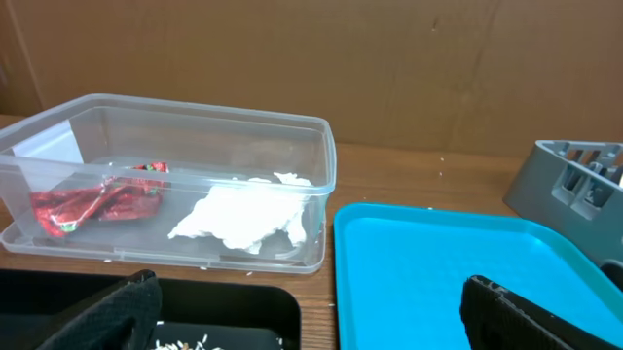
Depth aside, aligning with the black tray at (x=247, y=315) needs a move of 2.1 inches left and 5.8 inches down.
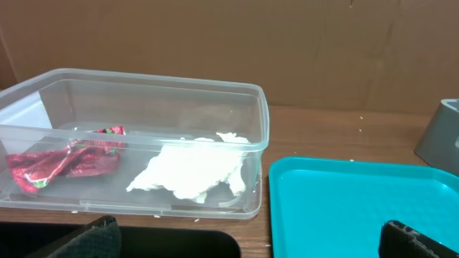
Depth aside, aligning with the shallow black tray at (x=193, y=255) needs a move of 2.2 inches left and 5.8 inches down.
